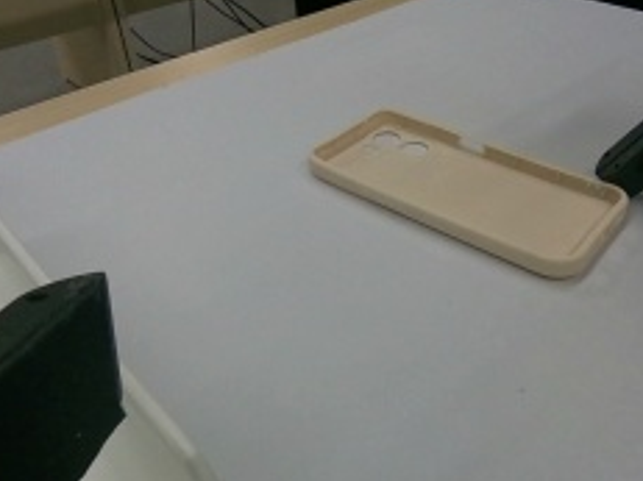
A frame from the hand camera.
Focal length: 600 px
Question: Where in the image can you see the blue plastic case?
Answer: I can't spot any blue plastic case.

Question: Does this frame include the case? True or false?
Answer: True

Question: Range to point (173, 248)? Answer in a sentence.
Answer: Its depth is about 0.310 m.

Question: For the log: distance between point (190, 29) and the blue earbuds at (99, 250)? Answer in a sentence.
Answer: No blue earbuds in view, so I can't say.

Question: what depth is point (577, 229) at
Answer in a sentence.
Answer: Its depth is about 0.305 m.

